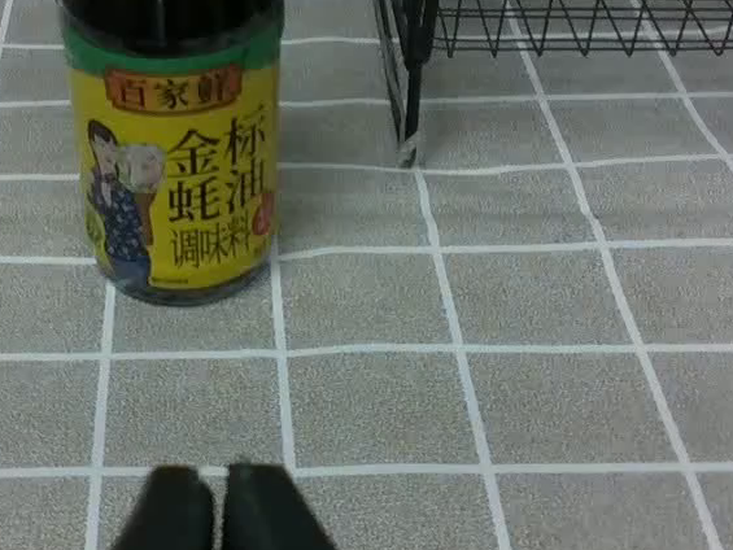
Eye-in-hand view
Operator: Locate the short bottle and estimate the distance from the camera (cm).
Robot: x=173, y=77, 27.8 cm
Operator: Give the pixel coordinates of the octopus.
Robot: No octopus visible.
Operator: From this vantage point, how far off is the point at x=478, y=397 in cm? Just the number.
Robot: 31.8
Operator: What's the range from the camera to the point at x=387, y=493 in cm? Just the number.
Robot: 29.1
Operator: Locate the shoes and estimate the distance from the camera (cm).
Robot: No shoes visible.
